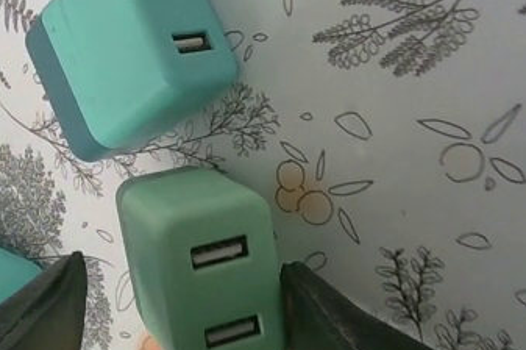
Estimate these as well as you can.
If you read the image row by row starting at the bottom edge, which of the loose green plug at pixel (202, 275) or the teal plug at pixel (131, 41) comes up first? Answer: the loose green plug
If the image were cropped to keep only x < width / 2, would the teal plug at pixel (131, 41) be cut out? Answer: no
